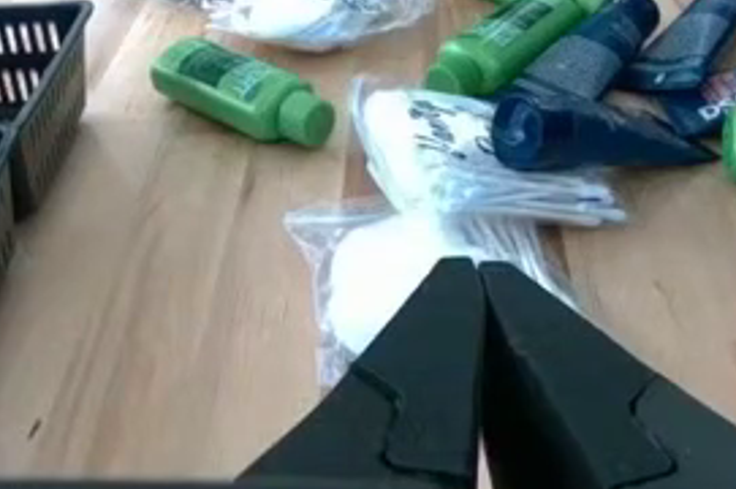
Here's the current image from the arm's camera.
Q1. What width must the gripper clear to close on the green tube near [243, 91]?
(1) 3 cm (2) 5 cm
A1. (1) 3 cm

